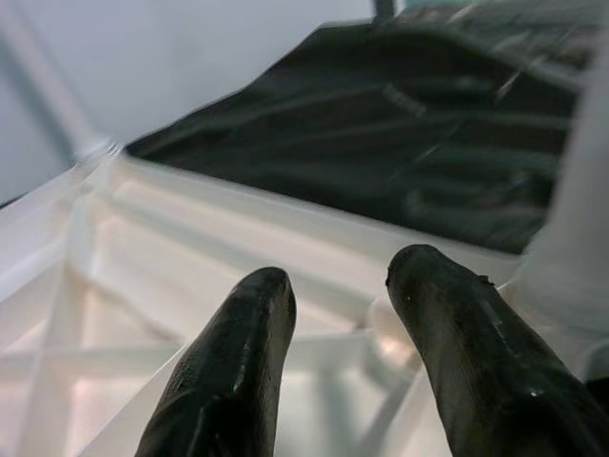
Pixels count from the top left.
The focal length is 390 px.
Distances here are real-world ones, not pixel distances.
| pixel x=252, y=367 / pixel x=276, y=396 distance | 1.5 centimetres |
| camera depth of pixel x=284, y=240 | 26.9 centimetres |
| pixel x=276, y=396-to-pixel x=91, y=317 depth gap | 18.6 centimetres |
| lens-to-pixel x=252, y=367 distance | 6.1 centimetres |
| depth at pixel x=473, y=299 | 6.9 centimetres |
